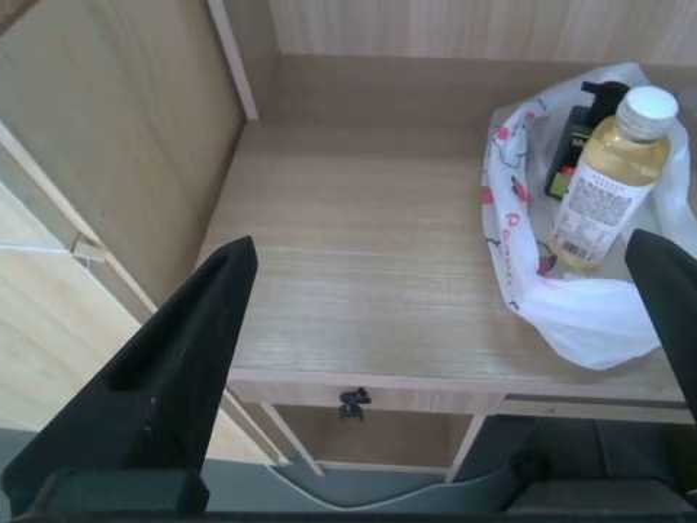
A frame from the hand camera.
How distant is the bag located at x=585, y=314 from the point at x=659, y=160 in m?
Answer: approximately 0.131 metres
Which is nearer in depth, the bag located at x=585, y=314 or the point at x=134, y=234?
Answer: the bag located at x=585, y=314
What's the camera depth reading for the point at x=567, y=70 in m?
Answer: approximately 0.632 metres
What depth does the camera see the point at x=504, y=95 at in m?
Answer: approximately 0.611 metres
